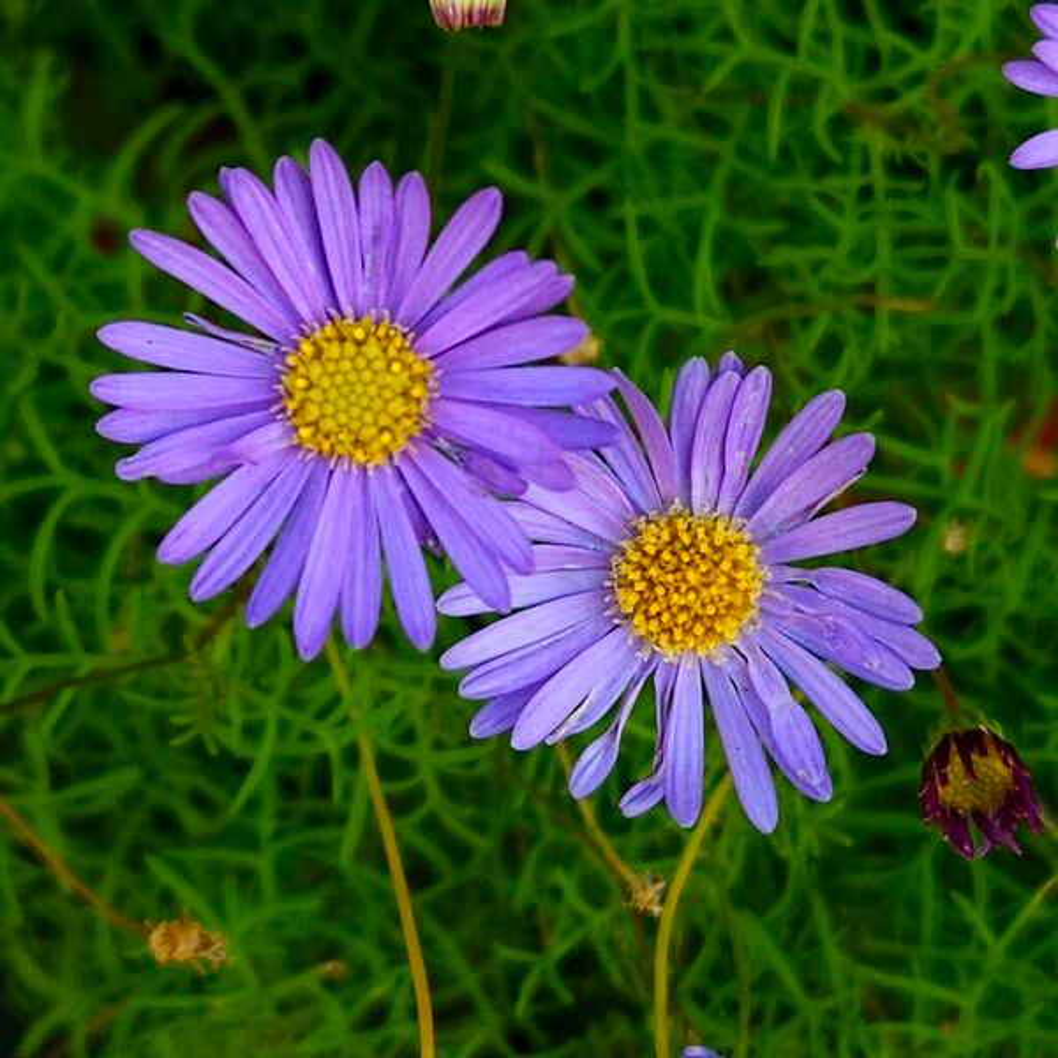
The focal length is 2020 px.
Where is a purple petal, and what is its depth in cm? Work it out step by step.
Location: (325, 566)
Edge pixels: (304, 660), (344, 469)
Size in the image = sqrt((344 - 304)^2 + (660 - 469)^2) = 195 px
Real size ≈ 1.0 cm
Distance from the camera = focal length * real size / size in the image = 2020 * 1.0 / 195 = 10.4 cm
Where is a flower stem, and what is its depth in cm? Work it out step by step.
Location: (669, 914)
Edge pixels: (655, 1055), (725, 776)
Size in the image = sqrt((725 - 655)^2 + (1055 - 776)^2) = 288 px
Real size ≈ 1.7 cm
Distance from the camera = focal length * real size / size in the image = 2020 * 1.7 / 288 = 11.9 cm
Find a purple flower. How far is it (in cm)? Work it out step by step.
Location: (350, 397)
Edge pixels: (233, 171), (498, 609)
Size in the image = sqrt((498 - 233)^2 + (609 - 171)^2) = 512 px
Real size ≈ 2.7 cm
Distance from the camera = focal length * real size / size in the image = 2020 * 2.7 / 512 = 10.7 cm
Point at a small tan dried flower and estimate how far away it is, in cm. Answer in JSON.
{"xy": [186, 944], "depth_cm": 11.1}
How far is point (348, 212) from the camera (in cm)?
10.2
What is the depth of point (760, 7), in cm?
13.6
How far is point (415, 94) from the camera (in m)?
0.15
